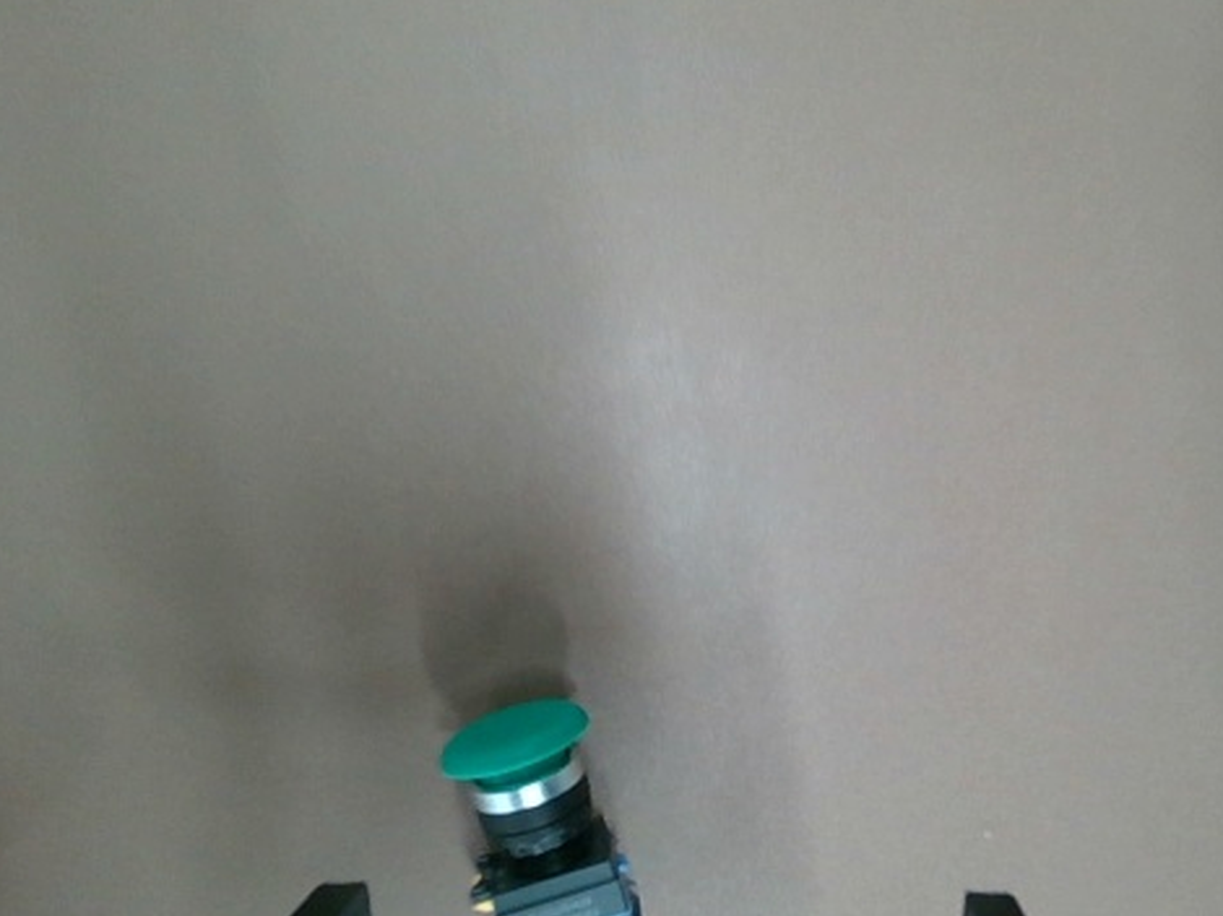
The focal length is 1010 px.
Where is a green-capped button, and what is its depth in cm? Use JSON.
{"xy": [519, 742], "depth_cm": 25.0}
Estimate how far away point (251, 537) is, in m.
0.260
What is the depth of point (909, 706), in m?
0.298
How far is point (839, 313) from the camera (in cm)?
28.4
